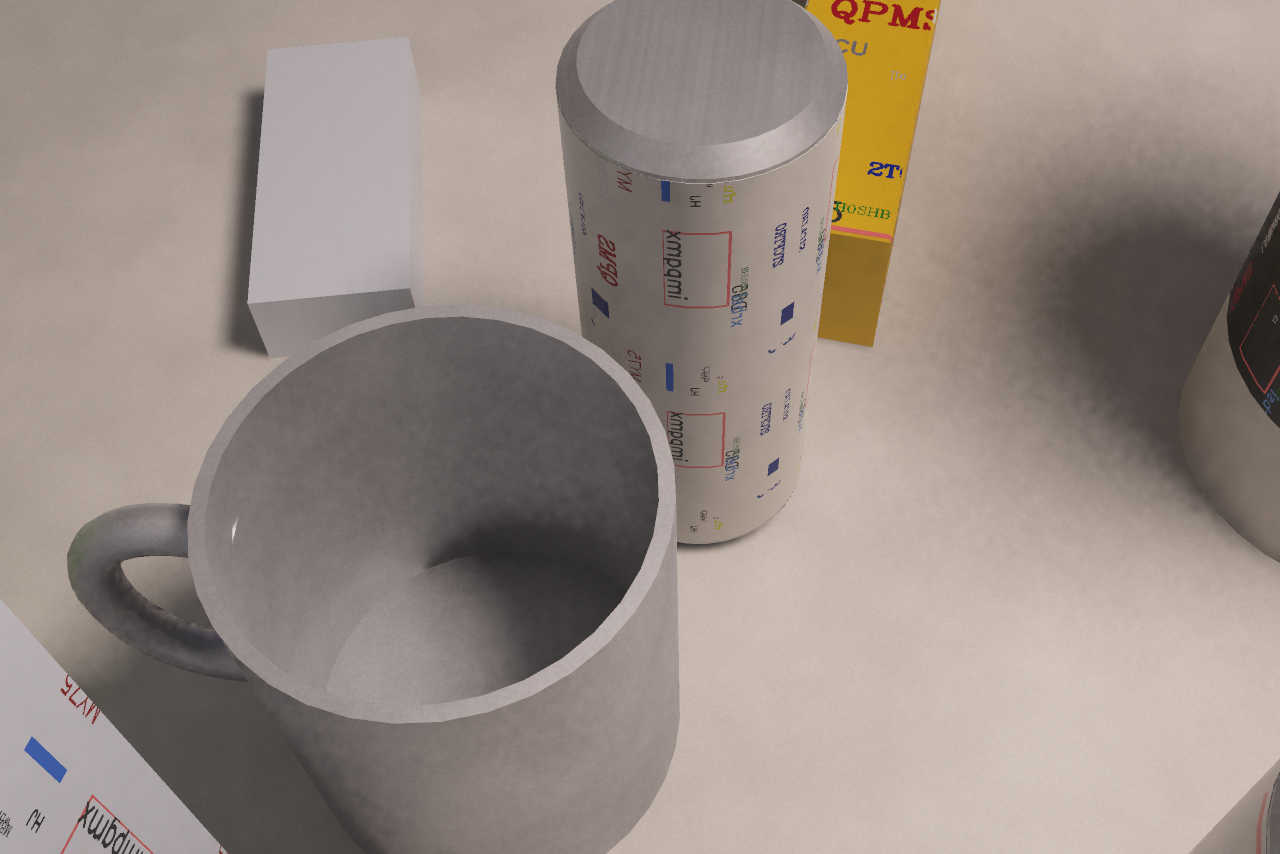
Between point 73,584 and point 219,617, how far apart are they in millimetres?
59

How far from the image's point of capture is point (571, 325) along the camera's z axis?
0.385 meters

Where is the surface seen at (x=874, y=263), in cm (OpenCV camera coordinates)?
(5.9, -4.1, 34.9)

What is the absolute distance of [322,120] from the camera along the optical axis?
0.400 metres

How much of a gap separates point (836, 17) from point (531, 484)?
6.68 inches

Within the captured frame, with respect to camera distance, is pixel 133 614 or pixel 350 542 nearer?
pixel 133 614

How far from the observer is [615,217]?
0.251 metres

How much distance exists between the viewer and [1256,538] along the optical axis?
33.7 cm

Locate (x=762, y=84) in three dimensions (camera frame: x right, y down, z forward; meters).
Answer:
(0.022, -0.060, 0.243)

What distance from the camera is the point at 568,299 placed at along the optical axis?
390 millimetres

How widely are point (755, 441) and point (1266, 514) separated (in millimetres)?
127

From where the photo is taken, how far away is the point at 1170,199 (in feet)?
1.328

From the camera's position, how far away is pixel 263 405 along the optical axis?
256 millimetres

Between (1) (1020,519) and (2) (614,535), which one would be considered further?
(1) (1020,519)

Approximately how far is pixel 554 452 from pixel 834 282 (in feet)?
0.336

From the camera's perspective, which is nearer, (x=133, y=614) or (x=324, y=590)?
(x=133, y=614)

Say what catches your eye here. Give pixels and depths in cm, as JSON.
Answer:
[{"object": "block", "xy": [336, 191], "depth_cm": 38.4}]

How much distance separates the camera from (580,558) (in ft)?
1.090
